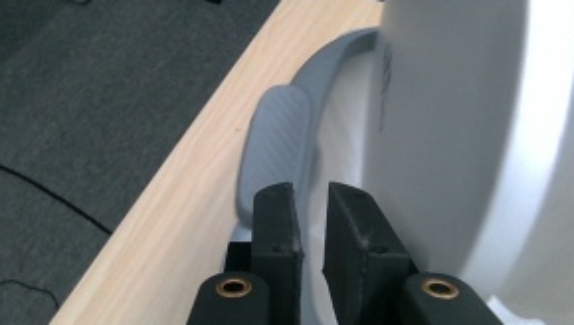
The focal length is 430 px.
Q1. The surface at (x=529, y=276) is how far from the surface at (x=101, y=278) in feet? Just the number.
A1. 1.2

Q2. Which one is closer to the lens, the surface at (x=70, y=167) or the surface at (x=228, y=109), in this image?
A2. surface at (x=228, y=109)

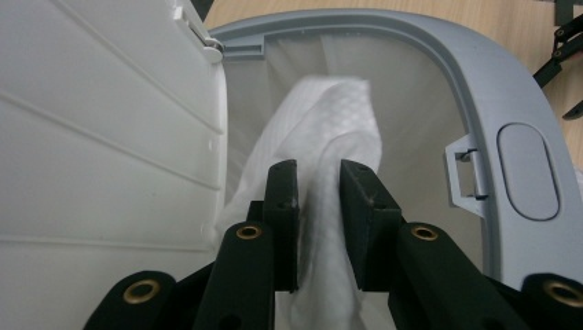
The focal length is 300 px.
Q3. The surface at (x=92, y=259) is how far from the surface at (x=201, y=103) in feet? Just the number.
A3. 0.3

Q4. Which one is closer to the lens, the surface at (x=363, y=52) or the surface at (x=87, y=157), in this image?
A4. surface at (x=87, y=157)

